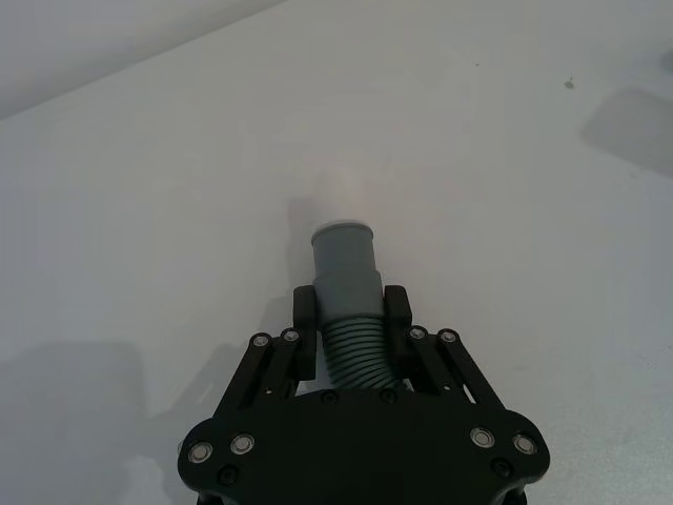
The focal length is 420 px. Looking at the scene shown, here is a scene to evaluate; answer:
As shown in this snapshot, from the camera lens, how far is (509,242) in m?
0.188

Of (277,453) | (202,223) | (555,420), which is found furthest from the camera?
(202,223)

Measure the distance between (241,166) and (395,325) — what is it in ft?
0.440

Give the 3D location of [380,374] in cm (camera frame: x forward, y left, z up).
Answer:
(14.5, -1.6, -4.2)

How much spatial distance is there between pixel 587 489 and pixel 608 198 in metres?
0.128

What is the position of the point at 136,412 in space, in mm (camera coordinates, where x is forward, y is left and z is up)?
(178, 87, -69)

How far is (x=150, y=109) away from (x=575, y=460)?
11.25 inches

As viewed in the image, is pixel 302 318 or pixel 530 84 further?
pixel 530 84

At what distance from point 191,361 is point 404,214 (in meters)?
0.120

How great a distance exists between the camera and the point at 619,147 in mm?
212

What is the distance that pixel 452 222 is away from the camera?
0.642ft

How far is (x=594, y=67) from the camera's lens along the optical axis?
0.241m

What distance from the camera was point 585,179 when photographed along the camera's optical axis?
20.2 cm

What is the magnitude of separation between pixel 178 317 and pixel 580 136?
0.738ft

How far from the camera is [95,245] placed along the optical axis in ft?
0.715

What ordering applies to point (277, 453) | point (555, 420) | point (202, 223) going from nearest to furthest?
point (277, 453) < point (555, 420) < point (202, 223)

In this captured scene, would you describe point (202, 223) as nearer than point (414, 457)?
No

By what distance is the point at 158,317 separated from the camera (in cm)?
19.7

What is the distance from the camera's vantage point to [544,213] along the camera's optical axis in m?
0.194

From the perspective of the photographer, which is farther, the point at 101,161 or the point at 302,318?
the point at 101,161

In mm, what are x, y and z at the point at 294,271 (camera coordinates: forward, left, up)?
(203, 20, -9)

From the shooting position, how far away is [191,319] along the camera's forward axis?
195mm

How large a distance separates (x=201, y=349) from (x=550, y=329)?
152mm
